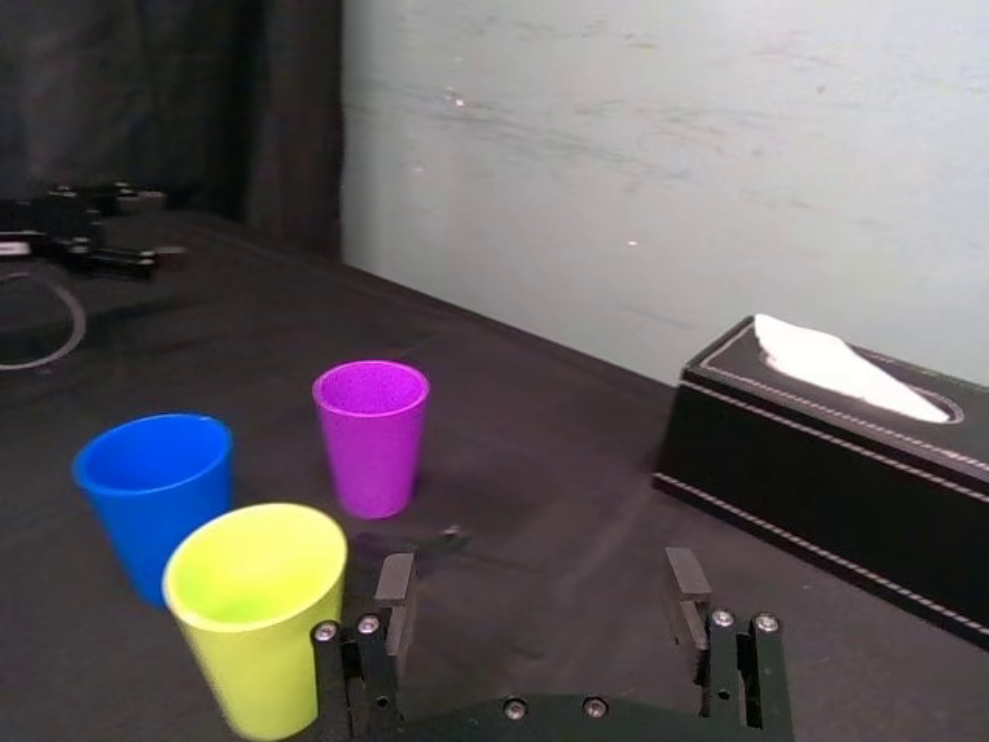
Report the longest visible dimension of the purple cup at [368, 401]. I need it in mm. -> 96 millimeters
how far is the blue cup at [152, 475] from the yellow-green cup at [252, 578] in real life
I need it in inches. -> 4.0 inches
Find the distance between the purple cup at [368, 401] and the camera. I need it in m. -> 0.389 meters
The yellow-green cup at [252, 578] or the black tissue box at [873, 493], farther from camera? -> the black tissue box
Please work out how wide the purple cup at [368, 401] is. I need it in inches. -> 2.2 inches
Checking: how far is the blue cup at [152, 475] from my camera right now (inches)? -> 12.4 inches
